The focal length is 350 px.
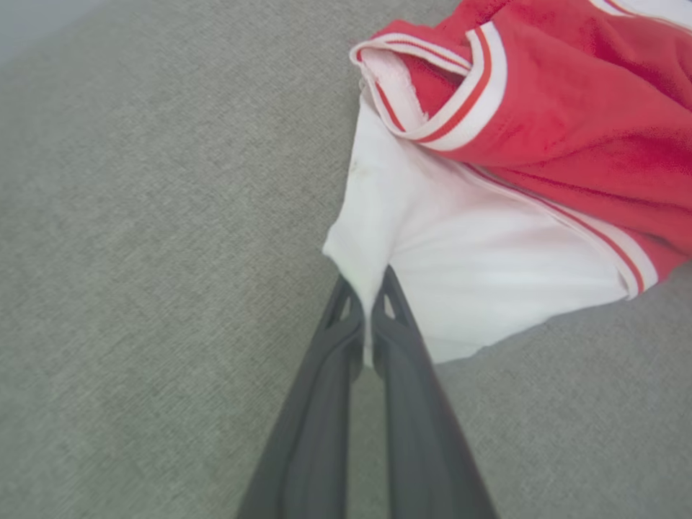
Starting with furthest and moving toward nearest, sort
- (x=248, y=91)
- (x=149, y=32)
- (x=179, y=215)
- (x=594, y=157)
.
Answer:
(x=149, y=32) → (x=248, y=91) → (x=179, y=215) → (x=594, y=157)

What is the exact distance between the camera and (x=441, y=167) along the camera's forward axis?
14.7 cm

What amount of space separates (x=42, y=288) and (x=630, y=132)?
260 millimetres

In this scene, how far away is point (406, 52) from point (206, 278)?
0.133m

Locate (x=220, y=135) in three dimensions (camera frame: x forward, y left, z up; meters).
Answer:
(0.188, 0.065, 0.064)

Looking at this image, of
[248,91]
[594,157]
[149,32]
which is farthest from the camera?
[149,32]

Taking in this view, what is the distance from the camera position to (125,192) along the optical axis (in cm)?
18.0

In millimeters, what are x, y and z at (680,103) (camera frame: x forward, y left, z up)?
(135, -146, 69)

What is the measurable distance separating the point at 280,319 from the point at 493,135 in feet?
0.383

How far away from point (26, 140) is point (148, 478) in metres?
0.184

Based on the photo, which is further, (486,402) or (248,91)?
(248,91)

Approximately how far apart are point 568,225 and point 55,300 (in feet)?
0.750

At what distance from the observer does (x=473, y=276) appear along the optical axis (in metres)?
0.138

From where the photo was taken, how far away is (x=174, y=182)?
18.1cm

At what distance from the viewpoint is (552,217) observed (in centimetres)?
14.4

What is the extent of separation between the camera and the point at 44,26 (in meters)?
0.230

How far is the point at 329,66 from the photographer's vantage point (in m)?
0.199

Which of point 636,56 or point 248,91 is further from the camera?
point 248,91

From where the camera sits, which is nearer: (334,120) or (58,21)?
(334,120)

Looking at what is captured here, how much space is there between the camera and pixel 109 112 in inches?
7.74

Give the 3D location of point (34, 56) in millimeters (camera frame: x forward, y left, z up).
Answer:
(219, 191, 125)

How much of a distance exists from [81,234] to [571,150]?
21.9 cm

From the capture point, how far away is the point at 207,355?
156 millimetres
